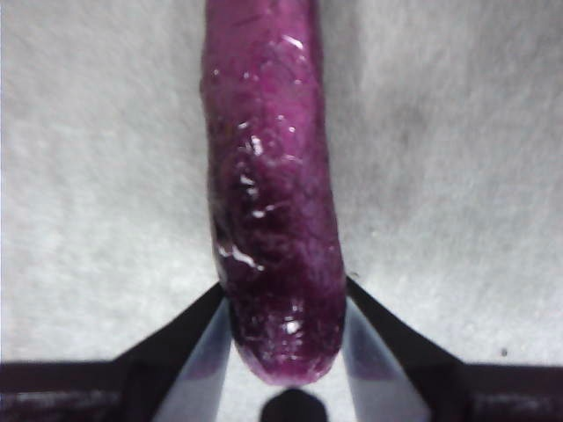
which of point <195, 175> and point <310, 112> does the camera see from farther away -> point <195, 175>
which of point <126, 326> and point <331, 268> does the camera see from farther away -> point <126, 326>
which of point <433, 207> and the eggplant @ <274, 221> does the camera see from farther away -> point <433, 207>
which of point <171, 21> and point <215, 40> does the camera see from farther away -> point <171, 21>
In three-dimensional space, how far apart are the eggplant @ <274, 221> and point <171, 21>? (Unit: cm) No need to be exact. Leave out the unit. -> 8
